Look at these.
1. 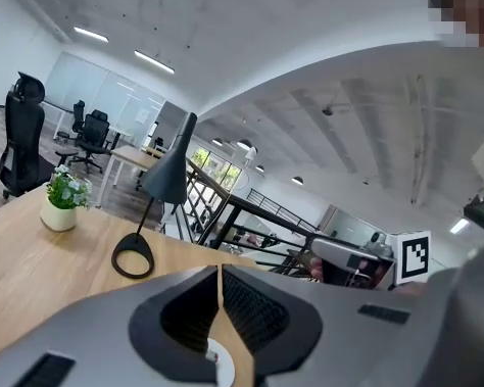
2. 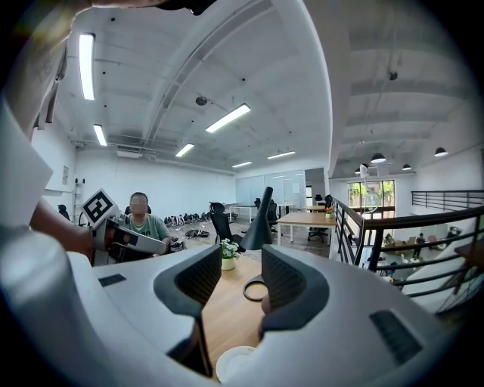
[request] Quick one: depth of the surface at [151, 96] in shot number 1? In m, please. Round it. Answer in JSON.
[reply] {"answer_m": 3.8}
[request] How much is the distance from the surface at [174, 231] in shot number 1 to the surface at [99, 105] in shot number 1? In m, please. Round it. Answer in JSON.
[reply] {"answer_m": 4.6}
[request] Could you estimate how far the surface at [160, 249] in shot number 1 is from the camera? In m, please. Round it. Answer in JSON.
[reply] {"answer_m": 0.6}
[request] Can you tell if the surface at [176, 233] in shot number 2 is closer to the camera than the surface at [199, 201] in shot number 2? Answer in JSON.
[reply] {"answer": true}
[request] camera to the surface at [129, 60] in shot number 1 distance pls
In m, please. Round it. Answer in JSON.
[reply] {"answer_m": 2.9}
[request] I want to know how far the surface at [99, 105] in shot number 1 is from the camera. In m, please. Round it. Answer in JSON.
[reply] {"answer_m": 3.0}
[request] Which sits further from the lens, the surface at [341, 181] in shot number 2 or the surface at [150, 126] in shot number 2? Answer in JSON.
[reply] {"answer": "surface at [341, 181] in shot number 2"}
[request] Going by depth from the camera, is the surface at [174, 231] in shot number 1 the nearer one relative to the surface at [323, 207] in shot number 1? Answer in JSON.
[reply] {"answer": true}
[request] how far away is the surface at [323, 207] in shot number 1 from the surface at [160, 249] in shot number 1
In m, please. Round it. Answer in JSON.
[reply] {"answer_m": 6.4}
